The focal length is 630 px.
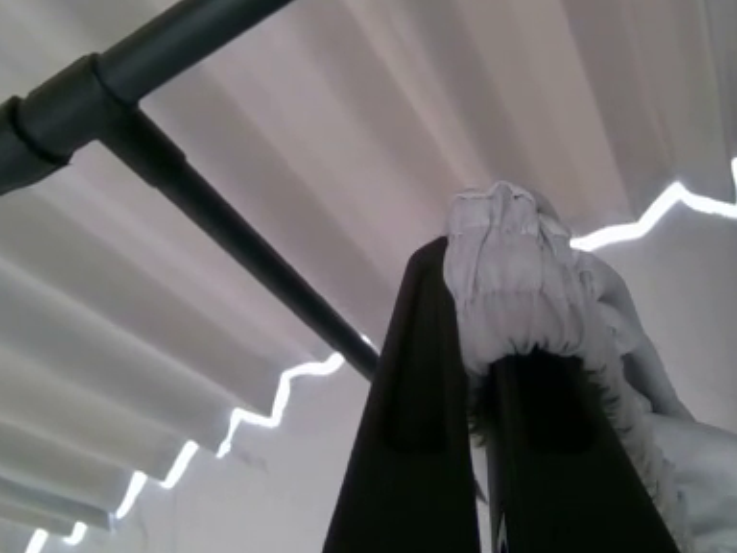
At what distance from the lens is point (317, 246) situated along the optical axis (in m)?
1.286

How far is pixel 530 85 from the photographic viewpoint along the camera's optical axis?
1.106m

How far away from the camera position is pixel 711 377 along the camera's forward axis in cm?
115.6

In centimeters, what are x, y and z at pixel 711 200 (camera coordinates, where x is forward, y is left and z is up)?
(133.8, -77.0, 17.0)

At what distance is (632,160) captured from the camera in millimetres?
1281

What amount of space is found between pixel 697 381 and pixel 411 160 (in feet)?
2.307

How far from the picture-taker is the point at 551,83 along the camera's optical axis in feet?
3.637

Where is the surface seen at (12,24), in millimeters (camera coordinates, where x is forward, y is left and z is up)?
(850, 474, 338)

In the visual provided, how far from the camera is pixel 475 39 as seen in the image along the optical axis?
1.024 metres

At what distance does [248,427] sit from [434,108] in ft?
3.174

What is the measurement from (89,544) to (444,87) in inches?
59.49

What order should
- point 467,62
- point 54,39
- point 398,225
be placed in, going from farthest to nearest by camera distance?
1. point 398,225
2. point 467,62
3. point 54,39

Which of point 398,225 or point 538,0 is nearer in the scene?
point 538,0

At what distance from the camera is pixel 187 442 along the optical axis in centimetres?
161.8

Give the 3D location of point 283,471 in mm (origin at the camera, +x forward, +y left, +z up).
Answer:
(1528, 206, -478)

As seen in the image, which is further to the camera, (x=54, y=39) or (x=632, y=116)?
(x=632, y=116)

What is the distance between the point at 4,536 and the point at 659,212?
1.863 metres

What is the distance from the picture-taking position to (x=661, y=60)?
1115 mm

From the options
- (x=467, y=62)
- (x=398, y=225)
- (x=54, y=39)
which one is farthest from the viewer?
(x=398, y=225)

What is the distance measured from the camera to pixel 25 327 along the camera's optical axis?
4.067 feet

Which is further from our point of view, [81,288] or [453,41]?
[81,288]

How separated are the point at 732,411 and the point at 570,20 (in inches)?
30.18

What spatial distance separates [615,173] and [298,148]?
67.4 cm
